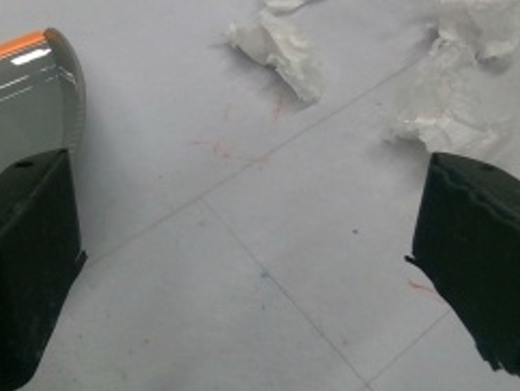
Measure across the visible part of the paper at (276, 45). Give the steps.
True size ≈ 4.4 cm
Opposite edges: (250, 26), (323, 82)
Size in the image = sqrt((323 - 250)^2 + (82 - 26)^2) = 92 px
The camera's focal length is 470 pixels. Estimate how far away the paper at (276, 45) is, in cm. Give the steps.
Distance = focal length * true size / size in the image = 470 * 4.4 / 92 = 22.5 cm
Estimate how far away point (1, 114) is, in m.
0.214
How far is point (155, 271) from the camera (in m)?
0.173
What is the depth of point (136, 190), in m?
0.192
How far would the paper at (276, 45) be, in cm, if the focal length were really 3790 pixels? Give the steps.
Distance = focal length * true size / size in the image = 3790 * 4.4 / 92 = 181.3 cm
